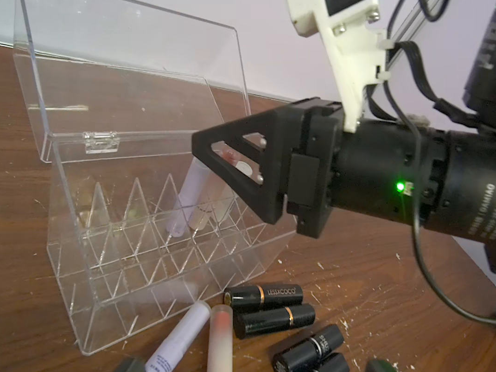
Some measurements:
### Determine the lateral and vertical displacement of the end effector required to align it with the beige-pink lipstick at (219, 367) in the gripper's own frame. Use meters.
0.023 m to the left, 0.122 m down

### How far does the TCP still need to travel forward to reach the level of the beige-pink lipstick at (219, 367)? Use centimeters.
8.5 cm

